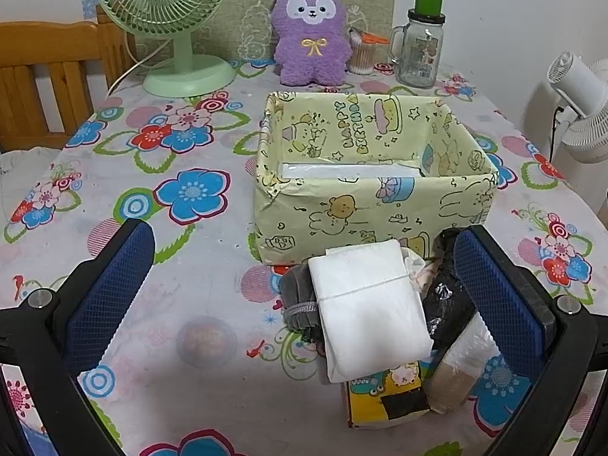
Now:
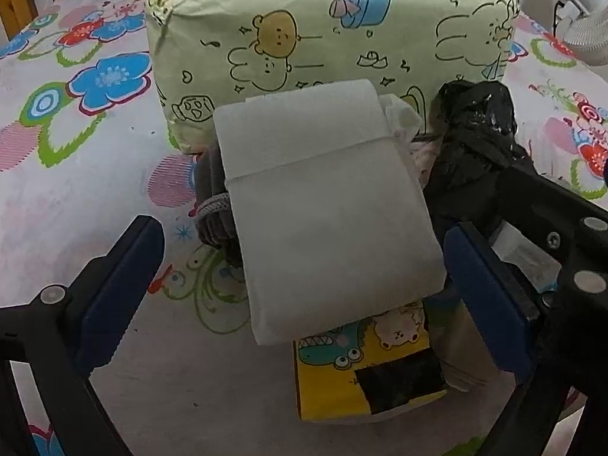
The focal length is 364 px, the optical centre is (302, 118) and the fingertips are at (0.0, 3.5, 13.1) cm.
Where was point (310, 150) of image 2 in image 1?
[364, 284]
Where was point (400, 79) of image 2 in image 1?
[415, 228]
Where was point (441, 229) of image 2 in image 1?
[432, 323]
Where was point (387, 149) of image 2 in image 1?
[405, 282]
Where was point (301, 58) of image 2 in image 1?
[354, 219]
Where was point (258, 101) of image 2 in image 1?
[335, 254]
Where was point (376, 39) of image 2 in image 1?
[402, 207]
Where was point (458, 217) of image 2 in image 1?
[442, 316]
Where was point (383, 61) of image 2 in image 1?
[405, 219]
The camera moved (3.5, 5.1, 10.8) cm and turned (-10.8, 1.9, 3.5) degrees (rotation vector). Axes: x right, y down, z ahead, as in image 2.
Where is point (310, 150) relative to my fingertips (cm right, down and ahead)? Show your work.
Match in image 1: (364, 284)
Lens distortion: too large to triangulate
Depth ≈ 12.8 cm
Right of the camera = (x - centre x) × depth / focal length = (310 - 302) × 12.8 / 364 = 0.3 cm
Down from the camera = (y - centre y) × depth / focal length = (150 - 118) × 12.8 / 364 = 1.1 cm
From the fingertips = (right, down, depth) - fingertips = (0.3, 1.1, 12.8) - (0.0, 3.5, 13.1) = (0.3, -2.4, -0.3) cm
Between the fingers? no
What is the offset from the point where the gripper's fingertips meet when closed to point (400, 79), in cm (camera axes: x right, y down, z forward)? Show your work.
Match in image 1: (415, 228)
Lens distortion: too large to triangulate
Depth ≈ 19.0 cm
Right of the camera ≈ 5.3 cm
Down from the camera ≈ -2.1 cm
From the fingertips = (right, down, depth) - fingertips = (5.3, -2.1, 19.0) - (0.0, 3.5, 13.1) = (5.3, -5.6, 5.9) cm
Between the fingers? no
